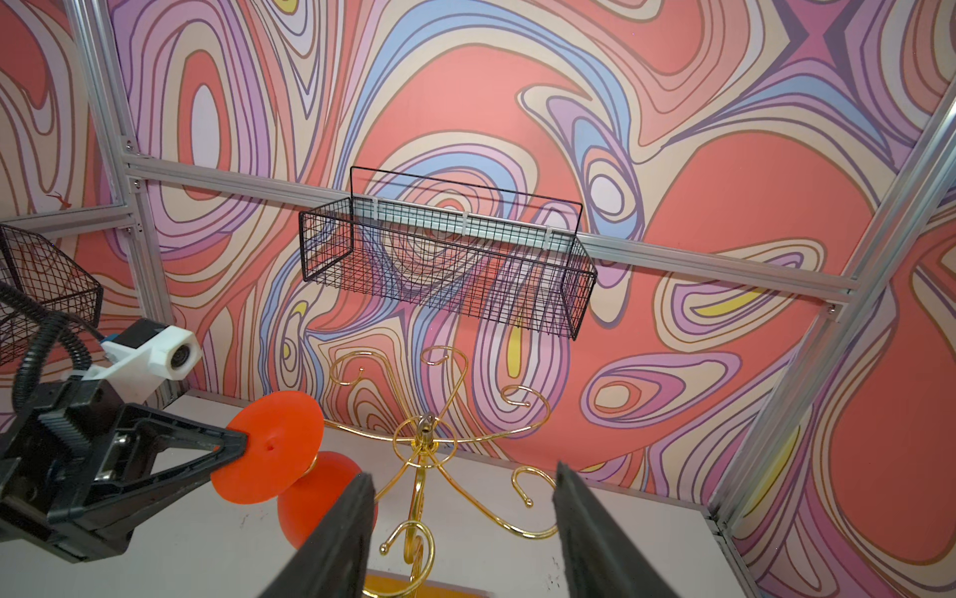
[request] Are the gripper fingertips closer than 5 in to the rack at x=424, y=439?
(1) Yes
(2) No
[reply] (2) No
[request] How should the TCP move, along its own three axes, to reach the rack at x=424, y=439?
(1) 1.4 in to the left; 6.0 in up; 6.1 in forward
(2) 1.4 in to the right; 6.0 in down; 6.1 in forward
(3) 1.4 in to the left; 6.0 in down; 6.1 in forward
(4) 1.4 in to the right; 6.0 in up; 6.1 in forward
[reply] (3) 1.4 in to the left; 6.0 in down; 6.1 in forward
